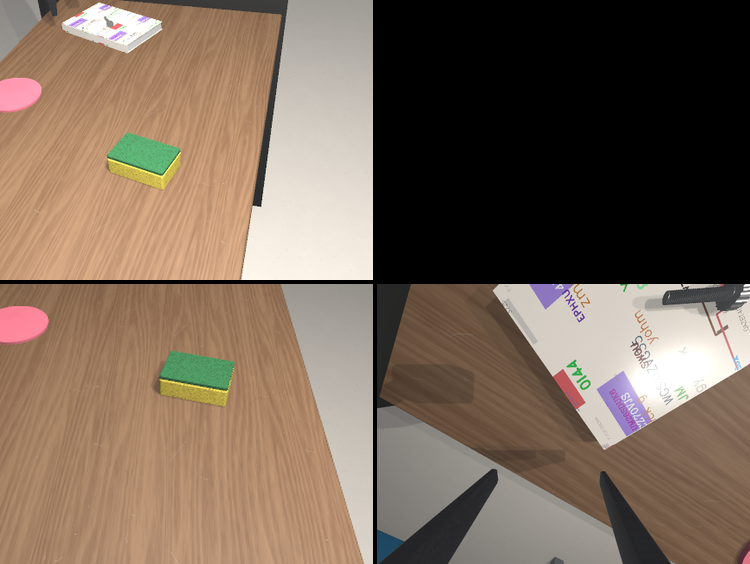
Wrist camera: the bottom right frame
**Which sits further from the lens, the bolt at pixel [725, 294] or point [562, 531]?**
point [562, 531]

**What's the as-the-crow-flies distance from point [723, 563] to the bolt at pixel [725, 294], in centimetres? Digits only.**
25.4

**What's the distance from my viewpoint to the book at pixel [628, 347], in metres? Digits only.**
0.091

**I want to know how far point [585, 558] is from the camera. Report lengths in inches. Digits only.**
42.5

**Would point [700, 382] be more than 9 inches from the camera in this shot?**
No

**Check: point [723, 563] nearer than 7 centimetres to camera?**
No

